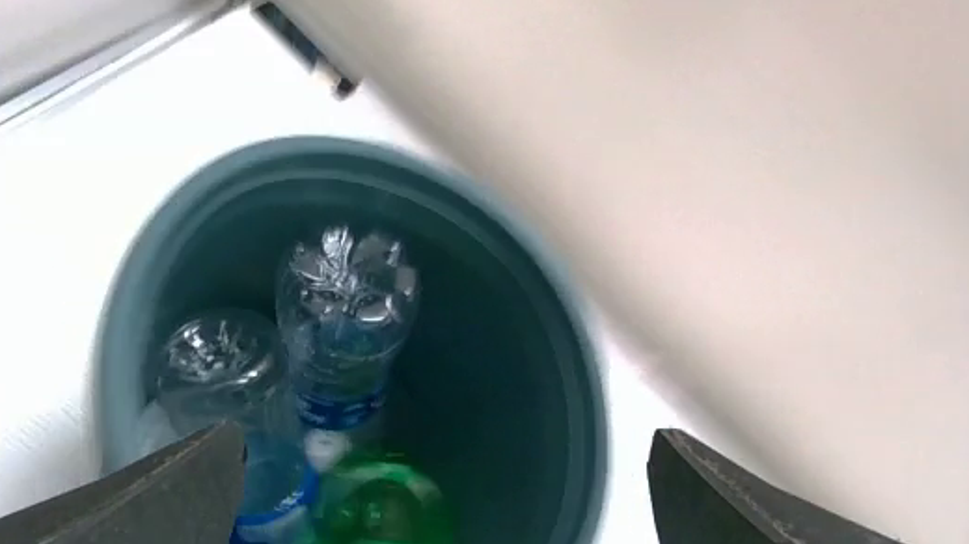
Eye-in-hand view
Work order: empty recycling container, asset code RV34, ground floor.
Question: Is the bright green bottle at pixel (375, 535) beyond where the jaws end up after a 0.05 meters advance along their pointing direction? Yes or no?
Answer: yes

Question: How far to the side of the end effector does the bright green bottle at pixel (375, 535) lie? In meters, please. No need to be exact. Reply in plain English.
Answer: 0.05 meters to the left to line up with the bright green bottle at pixel (375, 535).

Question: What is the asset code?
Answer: The code is RV34

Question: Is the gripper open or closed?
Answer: It is open

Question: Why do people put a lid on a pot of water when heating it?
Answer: A lid traps heat so the water boils faster.

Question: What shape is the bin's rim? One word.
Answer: Round

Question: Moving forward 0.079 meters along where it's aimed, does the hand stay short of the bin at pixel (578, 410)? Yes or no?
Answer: yes

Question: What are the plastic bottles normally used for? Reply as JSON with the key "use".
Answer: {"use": "holding drinks"}

